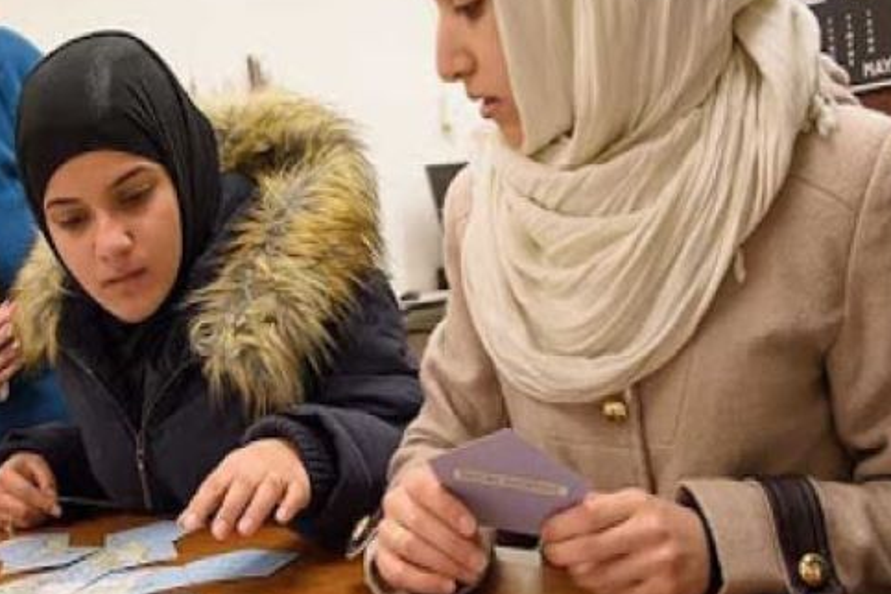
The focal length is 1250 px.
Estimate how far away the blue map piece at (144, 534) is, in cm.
138.6
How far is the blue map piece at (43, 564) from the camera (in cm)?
135.4
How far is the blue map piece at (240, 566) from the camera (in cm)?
121.1
